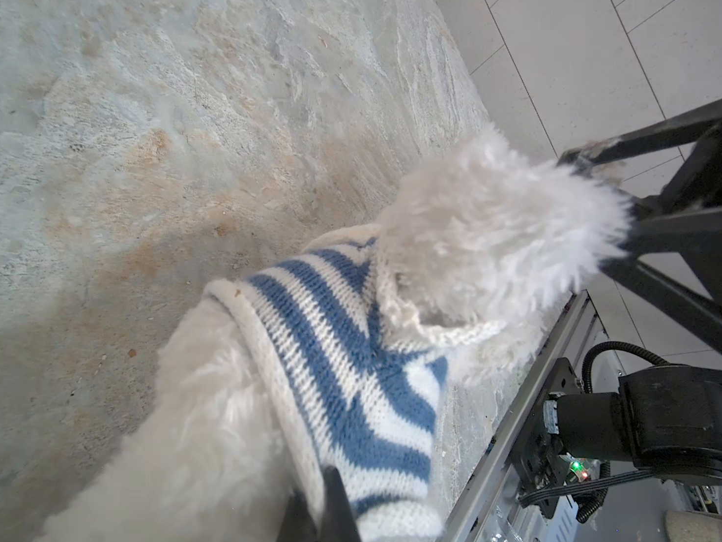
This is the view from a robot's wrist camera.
Could you estimate how far the spot at pixel (518, 418) is from the camera? Tell me briefly.
Maybe 371 millimetres.

How far do you reckon the spot at pixel (508, 53) is from the spot at pixel (272, 131)? Tell me briefly.
Best guess: 523 millimetres.

Depth to the spot at pixel (40, 276), please. Answer in a sentence.
I'd estimate 136 millimetres.

What depth would a depth sensor at the camera report for the spot at pixel (508, 53)? Tell me briefly.
About 614 millimetres from the camera.

What's the spatial distance between the spot at pixel (469, 328) and the spot at pixel (40, 276)? Answer in a sentence.
That's roughly 185 millimetres.

Quick one: the spot at pixel (272, 131) nearer the lens than the spot at pixel (82, 481)?
No.

